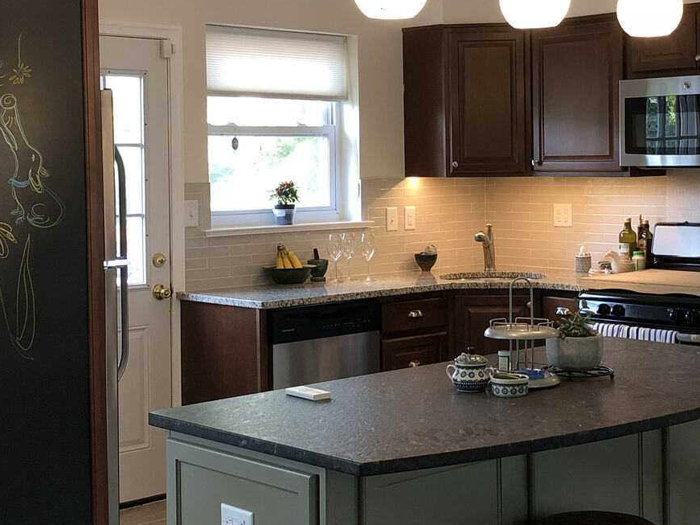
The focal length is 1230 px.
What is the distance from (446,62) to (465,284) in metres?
1.17

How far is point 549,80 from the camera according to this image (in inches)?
238

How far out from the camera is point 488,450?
2.69 metres

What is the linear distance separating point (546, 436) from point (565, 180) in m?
3.83

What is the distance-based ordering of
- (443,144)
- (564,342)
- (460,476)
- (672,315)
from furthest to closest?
(443,144), (672,315), (564,342), (460,476)

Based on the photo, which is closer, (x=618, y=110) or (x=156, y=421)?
(x=156, y=421)

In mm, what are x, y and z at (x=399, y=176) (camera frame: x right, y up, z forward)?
(265, 453, 6440)

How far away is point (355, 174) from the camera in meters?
6.30

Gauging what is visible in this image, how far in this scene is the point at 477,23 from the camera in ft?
20.5

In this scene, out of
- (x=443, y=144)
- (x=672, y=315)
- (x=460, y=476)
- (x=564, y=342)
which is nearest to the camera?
(x=460, y=476)

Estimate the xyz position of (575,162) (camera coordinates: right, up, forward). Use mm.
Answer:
(1112, 494, 5974)

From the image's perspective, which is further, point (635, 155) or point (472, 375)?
point (635, 155)

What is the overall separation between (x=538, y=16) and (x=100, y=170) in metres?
1.69

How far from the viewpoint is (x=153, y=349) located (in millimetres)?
5657

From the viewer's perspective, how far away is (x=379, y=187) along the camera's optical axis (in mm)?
6406

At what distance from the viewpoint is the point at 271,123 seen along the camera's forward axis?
6067 millimetres

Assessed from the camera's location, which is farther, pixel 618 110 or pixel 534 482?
pixel 618 110

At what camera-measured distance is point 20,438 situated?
396 cm

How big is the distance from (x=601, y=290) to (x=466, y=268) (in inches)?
52.5

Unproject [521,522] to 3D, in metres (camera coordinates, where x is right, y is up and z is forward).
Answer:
(0.43, -0.65, 3.07)

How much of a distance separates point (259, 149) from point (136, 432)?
1.47 metres

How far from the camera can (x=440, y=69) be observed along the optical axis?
20.5ft

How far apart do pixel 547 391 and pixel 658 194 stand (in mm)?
2988
